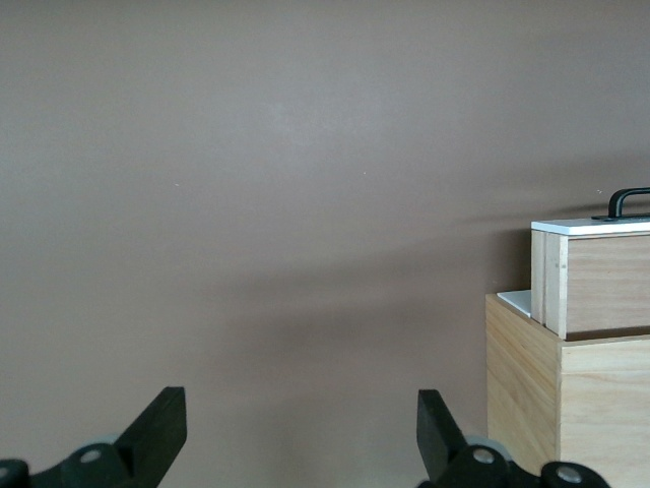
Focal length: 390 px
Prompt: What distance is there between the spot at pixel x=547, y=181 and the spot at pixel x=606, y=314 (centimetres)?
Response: 23.7 cm

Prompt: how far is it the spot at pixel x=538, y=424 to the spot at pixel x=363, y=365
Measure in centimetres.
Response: 25.4 cm

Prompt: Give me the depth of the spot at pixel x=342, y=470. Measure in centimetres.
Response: 65.8 cm

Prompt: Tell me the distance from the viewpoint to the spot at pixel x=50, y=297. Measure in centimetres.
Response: 59.8 cm

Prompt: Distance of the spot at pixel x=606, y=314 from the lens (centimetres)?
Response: 43.8 cm

